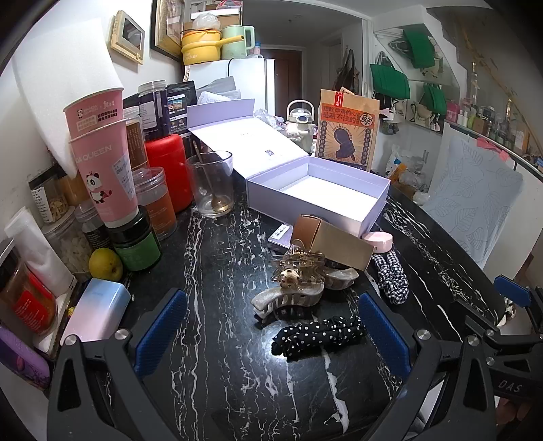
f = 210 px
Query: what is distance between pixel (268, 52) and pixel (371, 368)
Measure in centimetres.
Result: 429.4 cm
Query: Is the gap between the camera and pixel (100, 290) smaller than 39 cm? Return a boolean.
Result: True
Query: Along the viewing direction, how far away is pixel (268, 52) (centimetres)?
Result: 279.4 cm
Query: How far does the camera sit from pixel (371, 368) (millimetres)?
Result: 159 mm
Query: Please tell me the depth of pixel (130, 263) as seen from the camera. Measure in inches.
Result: 9.9 in
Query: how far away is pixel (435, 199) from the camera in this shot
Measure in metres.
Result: 0.734 m
